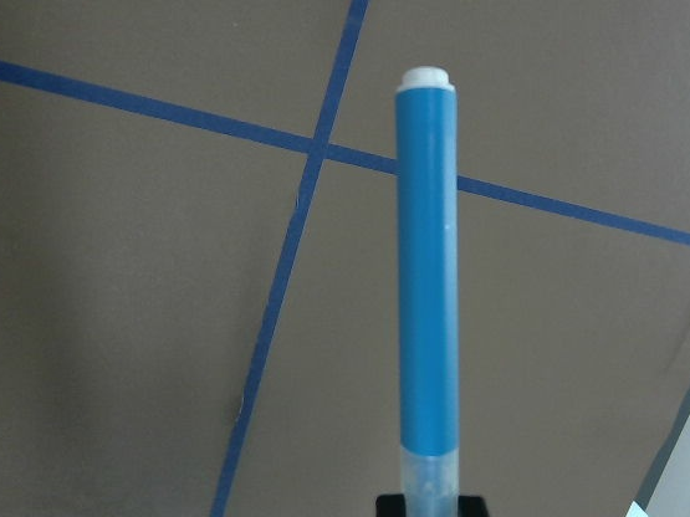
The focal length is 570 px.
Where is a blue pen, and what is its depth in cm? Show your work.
Pixel: (425, 95)
Opposite edges: (400, 292), (457, 291)
Size in the image = √((457 - 400)² + (292 - 291)²) = 57 px
Physical size ≈ 1.4 cm
Distance = focal length · physical size / size in the image = 570 · 1.4 / 57 = 14.0 cm
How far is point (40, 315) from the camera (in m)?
0.341
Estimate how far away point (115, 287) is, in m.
0.349
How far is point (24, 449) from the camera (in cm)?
36.5
